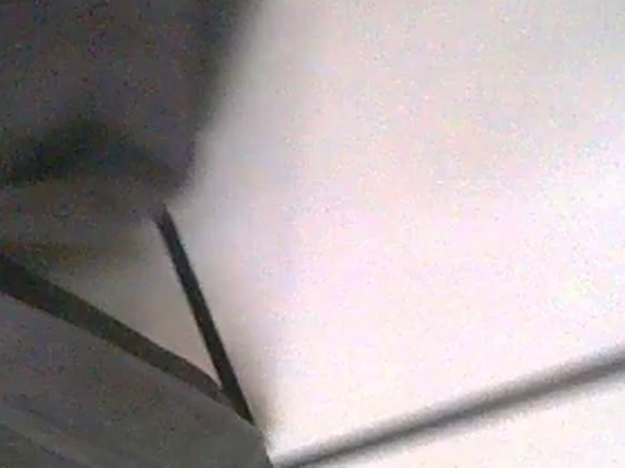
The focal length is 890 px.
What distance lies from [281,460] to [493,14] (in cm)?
9.7

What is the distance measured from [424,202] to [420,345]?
28mm

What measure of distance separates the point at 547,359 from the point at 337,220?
4.9 cm

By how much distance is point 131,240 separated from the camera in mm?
184

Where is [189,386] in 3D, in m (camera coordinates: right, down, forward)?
(-0.025, 0.031, 0.176)

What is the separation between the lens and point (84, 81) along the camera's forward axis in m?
0.179

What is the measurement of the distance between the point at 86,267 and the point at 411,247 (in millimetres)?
68

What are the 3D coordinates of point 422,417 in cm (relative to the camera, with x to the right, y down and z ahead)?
(2.2, 3.7, 17.6)

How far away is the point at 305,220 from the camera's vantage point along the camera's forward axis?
177 mm

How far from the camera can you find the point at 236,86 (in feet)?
0.581

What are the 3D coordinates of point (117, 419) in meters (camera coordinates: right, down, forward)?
(-0.037, 0.035, 0.164)

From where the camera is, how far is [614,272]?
0.167 metres

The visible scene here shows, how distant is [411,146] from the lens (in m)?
0.172

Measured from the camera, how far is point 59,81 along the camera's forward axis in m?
0.180

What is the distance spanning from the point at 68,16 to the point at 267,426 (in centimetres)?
9.3

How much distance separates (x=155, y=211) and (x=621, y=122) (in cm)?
9.2

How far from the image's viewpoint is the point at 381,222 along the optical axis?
0.572ft

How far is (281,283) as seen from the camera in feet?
0.588
